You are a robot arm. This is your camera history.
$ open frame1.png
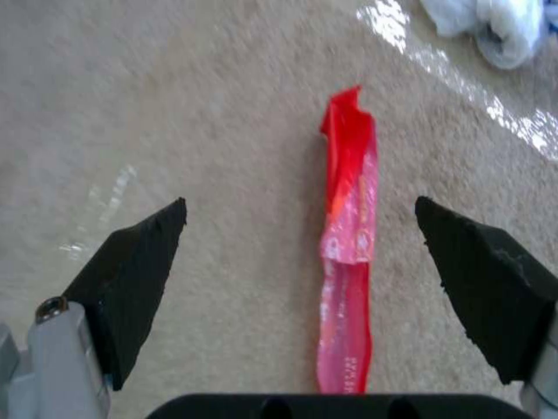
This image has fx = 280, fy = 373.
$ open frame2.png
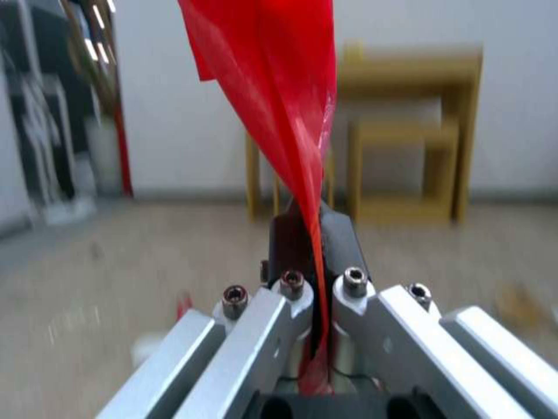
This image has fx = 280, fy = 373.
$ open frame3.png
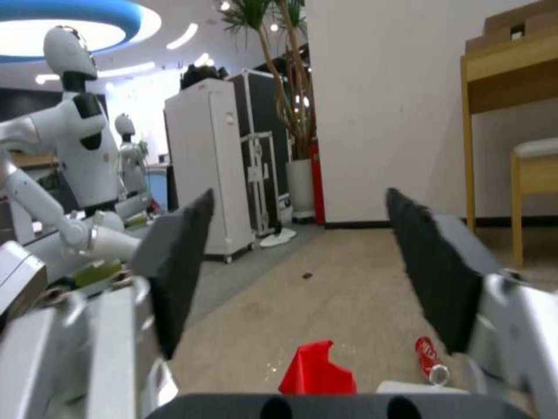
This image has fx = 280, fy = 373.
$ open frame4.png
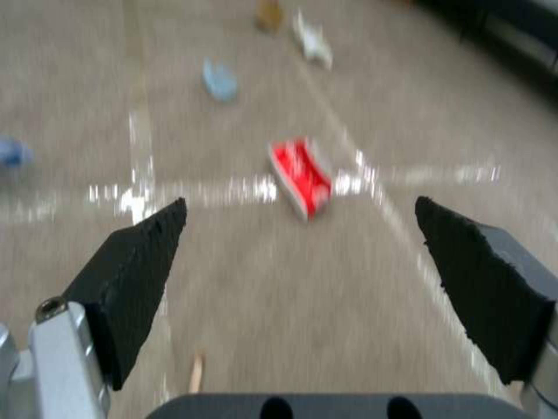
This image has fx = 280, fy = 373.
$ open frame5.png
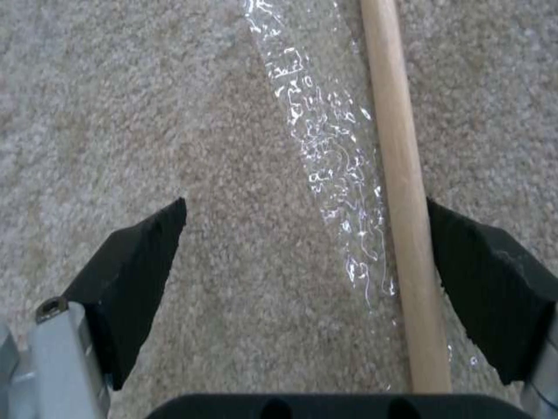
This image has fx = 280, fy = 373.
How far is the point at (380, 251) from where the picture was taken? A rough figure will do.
12cm.
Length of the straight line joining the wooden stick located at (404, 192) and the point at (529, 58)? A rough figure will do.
About 7cm, straight-line.
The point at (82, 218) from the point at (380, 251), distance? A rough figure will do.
It comes to 13cm.
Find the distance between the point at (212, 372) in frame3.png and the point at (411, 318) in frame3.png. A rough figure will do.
approx 77cm
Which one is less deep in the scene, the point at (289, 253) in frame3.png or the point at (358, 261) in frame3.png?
The point at (358, 261) in frame3.png is nearer the lens.
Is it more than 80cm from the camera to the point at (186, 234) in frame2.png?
Yes
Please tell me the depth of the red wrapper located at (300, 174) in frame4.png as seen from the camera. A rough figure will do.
About 65cm.
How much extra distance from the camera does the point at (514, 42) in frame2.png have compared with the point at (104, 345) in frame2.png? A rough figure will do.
It's 94cm farther away.
